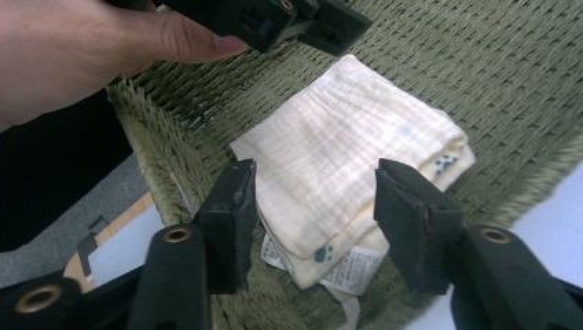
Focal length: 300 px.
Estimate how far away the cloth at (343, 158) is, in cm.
21.2
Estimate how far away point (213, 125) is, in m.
0.309
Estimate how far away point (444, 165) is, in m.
0.187
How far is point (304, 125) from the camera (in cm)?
24.9
